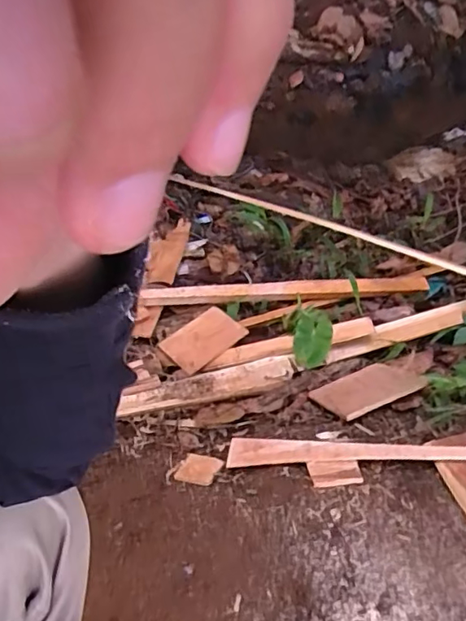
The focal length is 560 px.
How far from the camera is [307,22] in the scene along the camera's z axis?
2200 mm

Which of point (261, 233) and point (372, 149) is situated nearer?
point (261, 233)

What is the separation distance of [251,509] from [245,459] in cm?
7.9

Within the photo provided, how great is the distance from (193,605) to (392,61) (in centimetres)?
208.1

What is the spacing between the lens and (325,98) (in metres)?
2.157

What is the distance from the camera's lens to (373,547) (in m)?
0.696

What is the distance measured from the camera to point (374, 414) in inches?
35.54

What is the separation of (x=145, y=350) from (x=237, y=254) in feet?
1.256

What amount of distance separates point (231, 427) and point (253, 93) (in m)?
0.877

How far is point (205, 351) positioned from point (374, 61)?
1.601 m

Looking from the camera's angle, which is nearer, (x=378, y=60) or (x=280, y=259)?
(x=280, y=259)

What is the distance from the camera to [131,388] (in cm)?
101.0

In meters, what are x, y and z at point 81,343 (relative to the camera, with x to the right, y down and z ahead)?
(-0.046, 0.010, 0.166)

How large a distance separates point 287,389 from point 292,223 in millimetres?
555

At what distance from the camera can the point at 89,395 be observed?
0.736 feet

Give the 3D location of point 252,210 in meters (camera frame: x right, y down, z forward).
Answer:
(0.047, -0.246, 1.388)

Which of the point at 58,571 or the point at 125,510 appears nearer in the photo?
the point at 58,571

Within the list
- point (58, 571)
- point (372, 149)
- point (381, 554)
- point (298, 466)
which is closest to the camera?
point (58, 571)

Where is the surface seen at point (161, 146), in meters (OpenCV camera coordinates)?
(-0.008, -0.018, 0.062)

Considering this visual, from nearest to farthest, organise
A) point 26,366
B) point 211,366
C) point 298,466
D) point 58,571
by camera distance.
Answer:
point 26,366, point 58,571, point 298,466, point 211,366

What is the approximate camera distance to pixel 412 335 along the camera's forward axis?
3.554ft

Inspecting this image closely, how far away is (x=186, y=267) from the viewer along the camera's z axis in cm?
127.8

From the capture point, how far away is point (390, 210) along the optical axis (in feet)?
5.067
